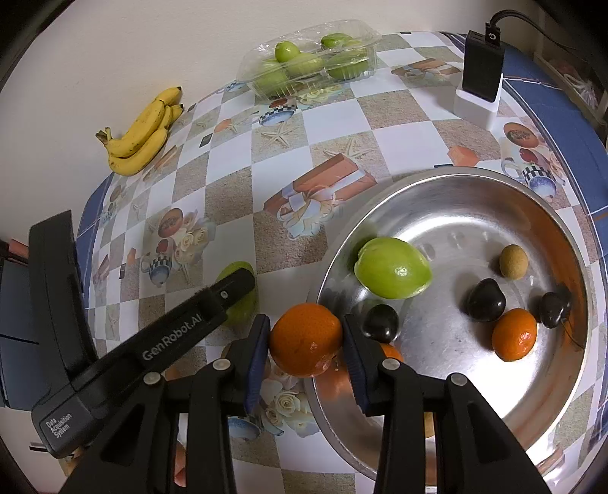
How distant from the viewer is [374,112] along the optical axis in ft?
0.679

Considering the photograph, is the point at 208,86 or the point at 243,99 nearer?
the point at 243,99

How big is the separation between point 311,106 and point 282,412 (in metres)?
0.324

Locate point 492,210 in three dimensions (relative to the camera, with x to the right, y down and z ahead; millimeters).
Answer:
(149, -40, 136)

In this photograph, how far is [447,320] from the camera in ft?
0.468

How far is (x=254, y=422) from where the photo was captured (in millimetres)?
170

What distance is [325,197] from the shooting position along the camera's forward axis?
0.659 ft

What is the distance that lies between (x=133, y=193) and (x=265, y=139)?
11.66 inches

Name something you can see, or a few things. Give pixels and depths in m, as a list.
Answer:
- metal bowl (456, 178): 0.135 m
- orange (306, 344): 0.104 m

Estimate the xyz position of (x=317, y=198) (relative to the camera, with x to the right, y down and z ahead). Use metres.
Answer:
(0.012, -0.056, 0.203)

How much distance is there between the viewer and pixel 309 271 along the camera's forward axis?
0.190 meters

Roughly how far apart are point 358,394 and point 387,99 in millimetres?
279

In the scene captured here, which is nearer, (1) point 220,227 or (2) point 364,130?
(2) point 364,130

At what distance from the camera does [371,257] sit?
0.139 metres

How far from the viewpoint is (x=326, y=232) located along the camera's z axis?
0.193 metres

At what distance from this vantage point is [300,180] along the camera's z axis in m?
0.214

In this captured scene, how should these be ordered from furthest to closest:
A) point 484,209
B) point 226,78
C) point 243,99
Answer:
point 226,78 → point 243,99 → point 484,209

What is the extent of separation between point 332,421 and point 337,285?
0.306 feet
